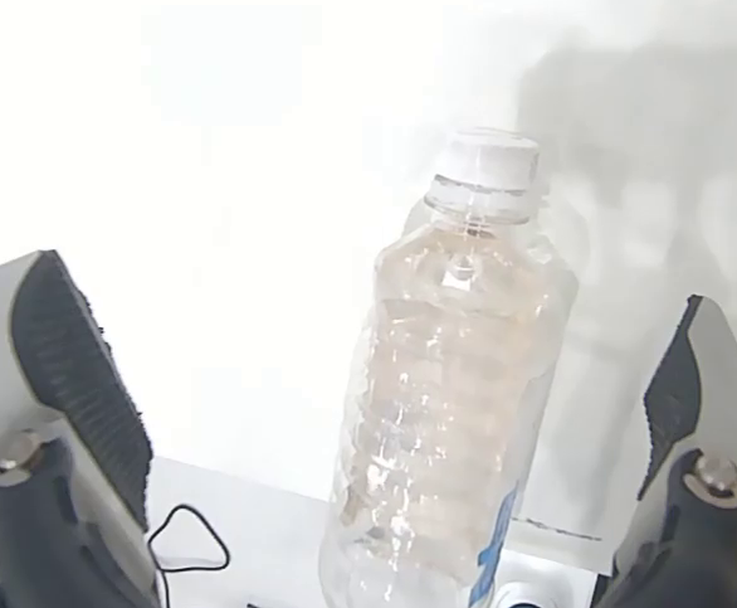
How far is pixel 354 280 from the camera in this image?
0.231 m

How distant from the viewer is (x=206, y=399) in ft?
0.904

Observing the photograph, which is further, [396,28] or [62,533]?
[396,28]

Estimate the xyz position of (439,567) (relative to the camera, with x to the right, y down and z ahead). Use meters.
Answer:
(0.023, 0.086, 0.200)

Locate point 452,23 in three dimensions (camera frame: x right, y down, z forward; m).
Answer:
(0.027, -0.089, 0.186)

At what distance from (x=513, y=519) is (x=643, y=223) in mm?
136

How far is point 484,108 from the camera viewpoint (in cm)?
19.4

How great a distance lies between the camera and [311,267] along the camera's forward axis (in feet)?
0.769

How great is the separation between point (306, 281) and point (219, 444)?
3.91 inches

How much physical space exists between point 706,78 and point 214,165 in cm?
17.0

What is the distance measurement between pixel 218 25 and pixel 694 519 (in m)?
0.202

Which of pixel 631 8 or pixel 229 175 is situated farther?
pixel 229 175

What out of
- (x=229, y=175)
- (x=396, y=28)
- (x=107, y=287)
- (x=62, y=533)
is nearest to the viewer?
(x=62, y=533)

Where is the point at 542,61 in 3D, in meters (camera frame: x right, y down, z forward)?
(0.055, -0.076, 0.183)

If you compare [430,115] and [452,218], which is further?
[430,115]

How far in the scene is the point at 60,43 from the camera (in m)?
0.224

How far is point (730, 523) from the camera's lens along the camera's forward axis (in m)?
0.085

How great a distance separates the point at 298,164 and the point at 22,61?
0.398 ft

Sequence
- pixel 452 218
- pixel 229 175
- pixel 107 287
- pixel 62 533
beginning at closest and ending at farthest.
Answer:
pixel 62 533, pixel 452 218, pixel 229 175, pixel 107 287

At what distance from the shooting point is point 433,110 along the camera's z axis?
0.650 feet

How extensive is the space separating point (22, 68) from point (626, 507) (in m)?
0.298

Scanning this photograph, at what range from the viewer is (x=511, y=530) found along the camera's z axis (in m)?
0.259

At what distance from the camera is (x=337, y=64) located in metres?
0.200
